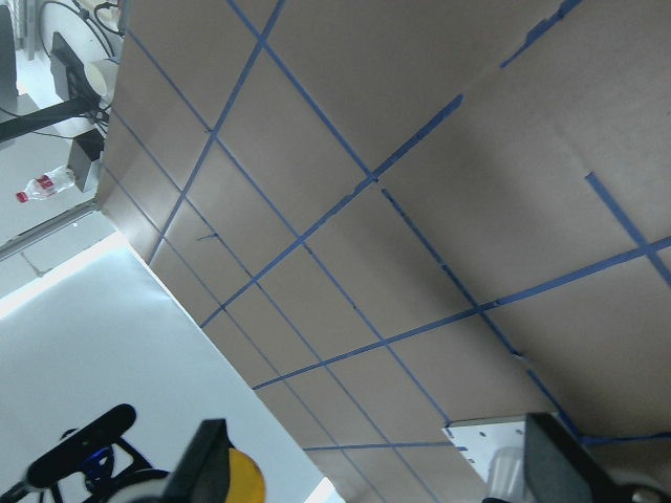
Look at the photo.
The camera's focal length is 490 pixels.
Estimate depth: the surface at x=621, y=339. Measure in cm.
57.0 centimetres
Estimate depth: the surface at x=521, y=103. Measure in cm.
49.4 centimetres
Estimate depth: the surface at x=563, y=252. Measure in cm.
55.6 centimetres
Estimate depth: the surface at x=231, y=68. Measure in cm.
74.2 centimetres
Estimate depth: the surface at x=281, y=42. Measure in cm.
65.2 centimetres
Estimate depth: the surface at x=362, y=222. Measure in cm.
74.7 centimetres
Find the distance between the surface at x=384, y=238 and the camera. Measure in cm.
73.5 centimetres
